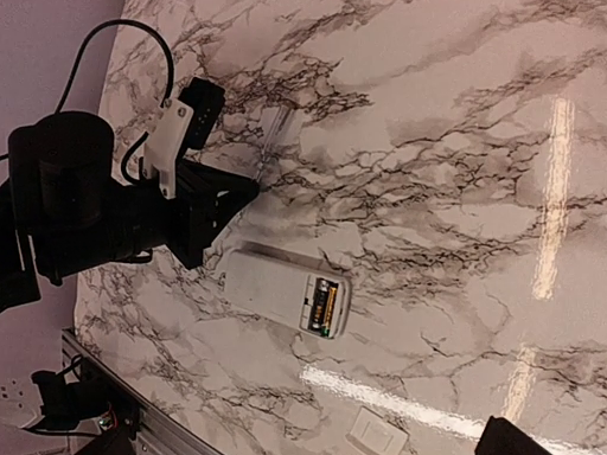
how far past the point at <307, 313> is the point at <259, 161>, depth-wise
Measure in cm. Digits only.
6.7
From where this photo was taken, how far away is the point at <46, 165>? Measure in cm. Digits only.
20.3
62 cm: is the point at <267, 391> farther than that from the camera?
no
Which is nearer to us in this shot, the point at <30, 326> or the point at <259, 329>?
point at <259, 329>
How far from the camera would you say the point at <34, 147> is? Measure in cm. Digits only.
20.3
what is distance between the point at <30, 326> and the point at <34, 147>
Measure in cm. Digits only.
63.2
